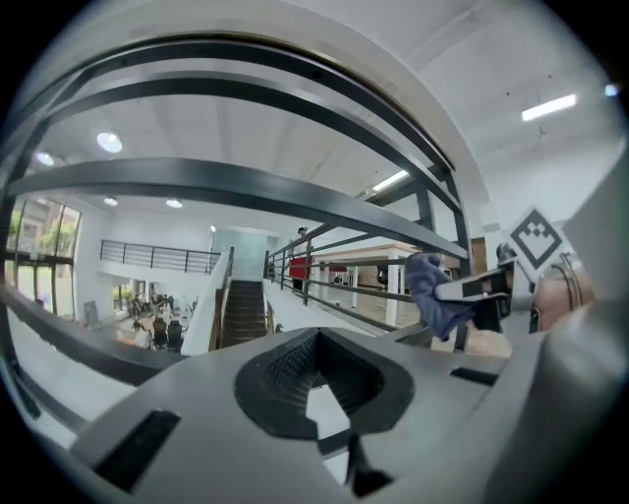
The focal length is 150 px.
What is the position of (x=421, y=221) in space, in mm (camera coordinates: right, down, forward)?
(480, -149, 604)

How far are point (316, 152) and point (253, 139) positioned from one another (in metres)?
1.72

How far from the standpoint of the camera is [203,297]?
235.1 centimetres

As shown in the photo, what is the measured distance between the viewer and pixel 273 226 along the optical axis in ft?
20.66

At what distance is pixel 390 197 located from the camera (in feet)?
2.56

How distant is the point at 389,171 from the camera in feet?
12.16

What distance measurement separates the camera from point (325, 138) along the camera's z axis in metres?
3.03

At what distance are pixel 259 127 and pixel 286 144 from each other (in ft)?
2.57

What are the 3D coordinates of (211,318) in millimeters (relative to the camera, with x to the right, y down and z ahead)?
(-2353, 1435, 2736)

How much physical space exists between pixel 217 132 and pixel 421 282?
4.78m

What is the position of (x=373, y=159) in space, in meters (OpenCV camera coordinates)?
(1.473, -2.473, 3.399)

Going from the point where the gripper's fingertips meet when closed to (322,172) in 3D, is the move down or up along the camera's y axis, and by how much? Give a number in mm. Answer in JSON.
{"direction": "up", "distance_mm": 2517}

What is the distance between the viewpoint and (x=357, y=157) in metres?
3.38

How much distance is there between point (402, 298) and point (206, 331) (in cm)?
331.4

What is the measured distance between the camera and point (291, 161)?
3.96 metres

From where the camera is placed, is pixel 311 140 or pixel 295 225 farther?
pixel 295 225

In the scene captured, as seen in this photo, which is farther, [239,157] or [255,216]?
[255,216]

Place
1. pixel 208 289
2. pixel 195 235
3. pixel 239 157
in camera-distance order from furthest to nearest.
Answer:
pixel 195 235 > pixel 239 157 > pixel 208 289

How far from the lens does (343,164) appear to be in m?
3.75

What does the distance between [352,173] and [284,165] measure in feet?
6.83

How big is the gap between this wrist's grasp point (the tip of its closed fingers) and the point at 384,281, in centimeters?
458.6

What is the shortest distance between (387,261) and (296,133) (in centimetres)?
370.7

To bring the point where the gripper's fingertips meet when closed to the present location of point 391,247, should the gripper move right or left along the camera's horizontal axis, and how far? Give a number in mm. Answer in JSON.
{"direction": "right", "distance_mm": 540}

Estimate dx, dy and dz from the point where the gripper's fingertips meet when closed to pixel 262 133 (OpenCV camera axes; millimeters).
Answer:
(-1351, -2998, 2813)

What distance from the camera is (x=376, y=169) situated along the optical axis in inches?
147.09

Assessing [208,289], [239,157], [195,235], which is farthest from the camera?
[195,235]
